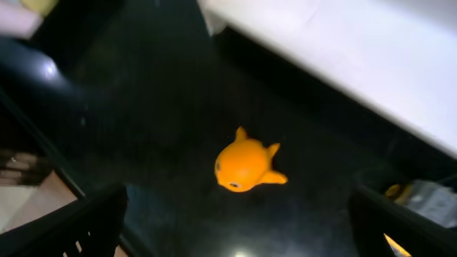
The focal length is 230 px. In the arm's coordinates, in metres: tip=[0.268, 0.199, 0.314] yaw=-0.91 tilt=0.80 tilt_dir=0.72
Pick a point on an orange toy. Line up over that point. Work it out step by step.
Orange toy: pixel (245, 165)
Where the gripper would land: (244, 210)
Gap right in the picture ≈ 0.004 m
Gap up in the picture ≈ 0.051 m
Picture right, in the arm's axes = (cos(yaw), sin(yaw)) = (cos(-0.91), sin(-0.91)) = (0.614, -0.790)
Picture up, in the arm's axes = (-sin(yaw), cos(yaw)) = (0.790, 0.614)
Move = gap right × picture right + gap up × picture up = 0.004 × (0.614, -0.790) + 0.051 × (0.790, 0.614) = (0.043, 0.028) m
Goal = tip + move = (0.268, 0.199) + (0.043, 0.028) = (0.311, 0.227) m
Length of the move = √(0.043² + 0.028²) = 0.051 m
Lined up to begin with (within 0.02 m)? 0.051 ≥ 0.02, so no
